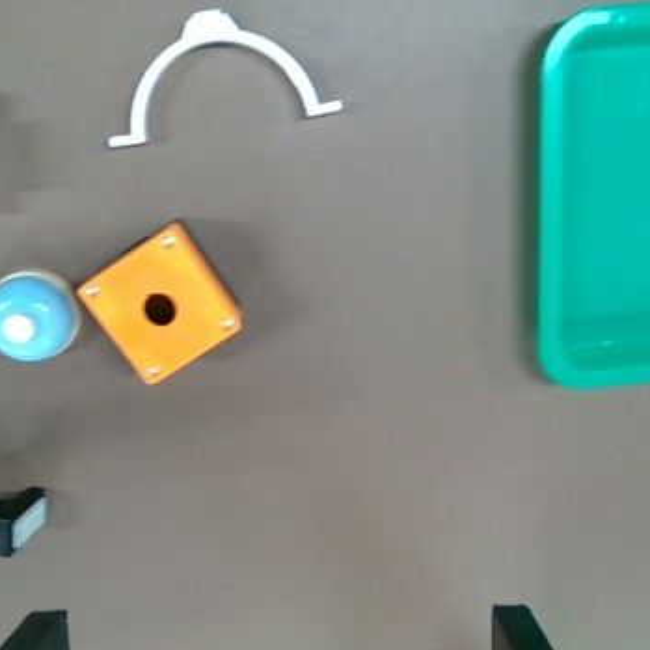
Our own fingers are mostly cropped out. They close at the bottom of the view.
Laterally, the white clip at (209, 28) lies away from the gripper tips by six centimetres to the left.
